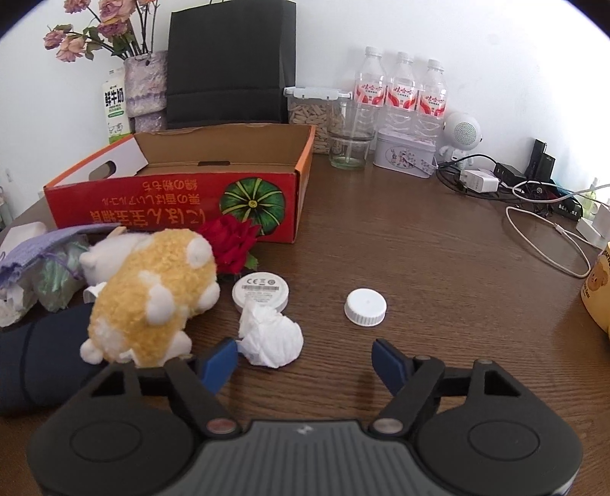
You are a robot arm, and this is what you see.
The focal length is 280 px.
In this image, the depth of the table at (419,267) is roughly 25.2 cm.
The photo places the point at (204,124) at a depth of 49.5 cm.
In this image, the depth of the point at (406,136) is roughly 44.0 cm.
